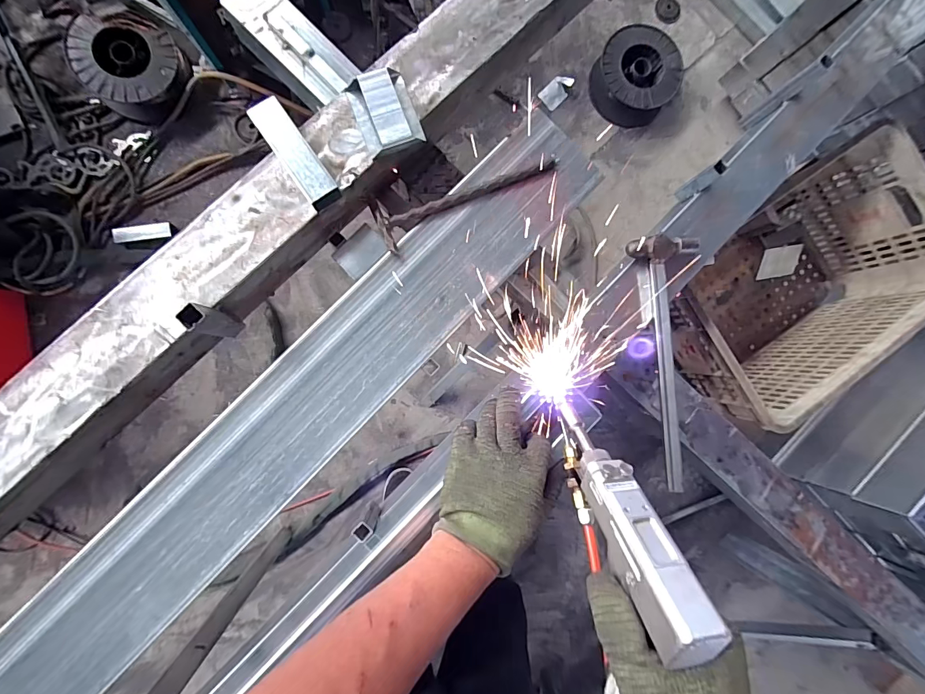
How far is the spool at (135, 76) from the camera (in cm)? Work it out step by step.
Edges: (67, 31), (182, 93)
True size ≈ 35.4 cm
Size in pixels = sqrt((182 - 67)^2 + (93 - 31)^2) = 131 px
Focal length ≈ 410 px
Depth = focal length * true size / size in pixels = 410 * 35.4 / 131 = 110.8 cm
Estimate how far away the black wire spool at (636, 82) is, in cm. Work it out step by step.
Edges: (636, 23), (636, 127)
True size ≈ 33.1 cm
Size in pixels = 127 - 23 = 104 px
Depth = focal length * true size / size in pixels = 410 * 33.1 / 104 = 130.5 cm
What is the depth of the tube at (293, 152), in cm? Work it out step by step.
Edges: (258, 102), (331, 204)
True size ≈ 15.6 cm
Size in pixels = sqrt((331 - 258)^2 + (204 - 102)^2) = 125 px
Depth = focal length * true size / size in pixels = 410 * 15.6 / 125 = 51.2 cm
